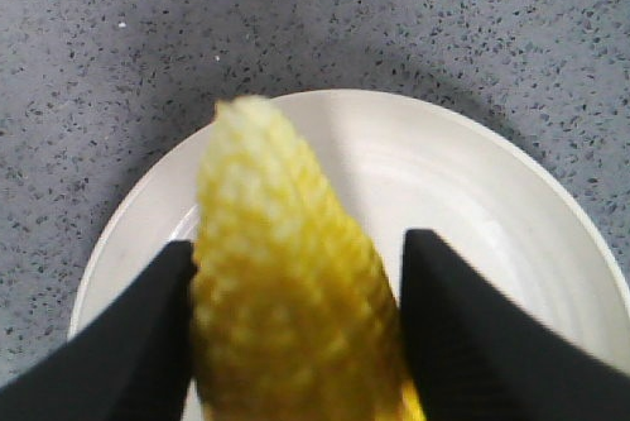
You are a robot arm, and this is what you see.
> Toward which side of the frame must the plate at x=475, y=185 be moved to get to the cob at x=285, y=271? Say left or right.
Left
> With the plate at x=475, y=185 as the destination, does the cob at x=285, y=271 travel closer to the camera or farther from the camera?
Farther
> robot gripper, avoid the cob at x=285, y=271: which vertical image direction?
Down
